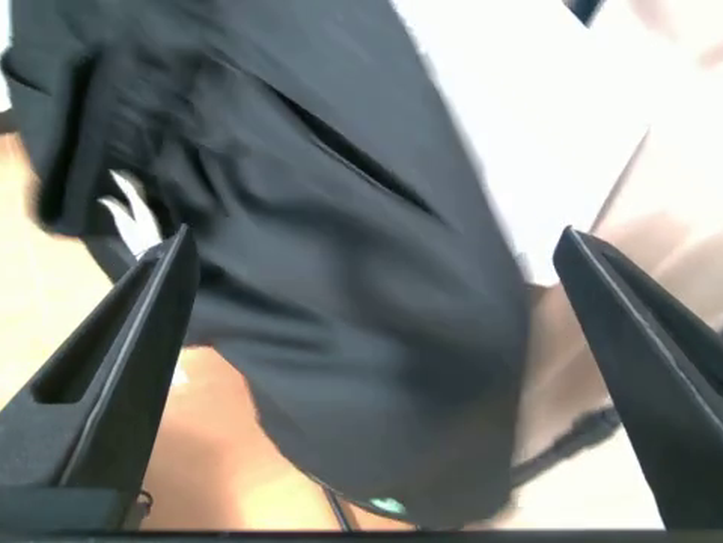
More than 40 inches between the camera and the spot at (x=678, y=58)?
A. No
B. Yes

A

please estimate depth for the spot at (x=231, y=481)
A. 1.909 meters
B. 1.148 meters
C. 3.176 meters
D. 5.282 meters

B

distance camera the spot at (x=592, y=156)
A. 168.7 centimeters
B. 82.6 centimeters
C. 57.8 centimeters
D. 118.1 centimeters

C

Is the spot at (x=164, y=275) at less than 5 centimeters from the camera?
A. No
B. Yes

A

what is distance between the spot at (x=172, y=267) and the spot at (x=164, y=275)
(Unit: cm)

0.4 centimeters

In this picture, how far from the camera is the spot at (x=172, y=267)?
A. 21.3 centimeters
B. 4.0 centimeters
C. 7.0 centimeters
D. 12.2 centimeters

D

